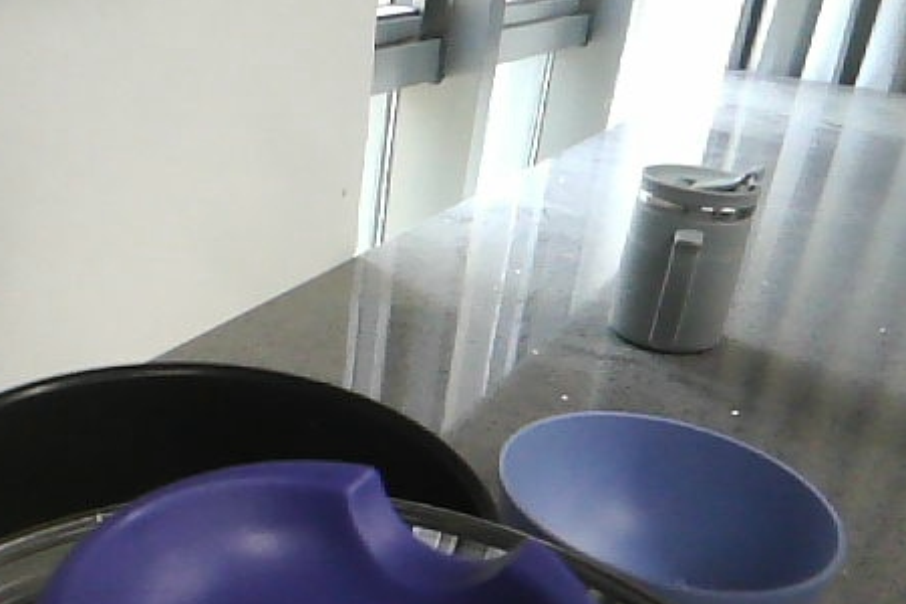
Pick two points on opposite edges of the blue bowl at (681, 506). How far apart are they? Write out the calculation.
Physical span ≈ 14.9 cm
Opposite edges: (528, 425), (821, 590)
Span in the image = √((821 − 528)² + (590 − 425)²) = 336 px
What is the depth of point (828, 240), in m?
1.047
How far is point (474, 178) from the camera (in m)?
1.757
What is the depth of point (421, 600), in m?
0.119
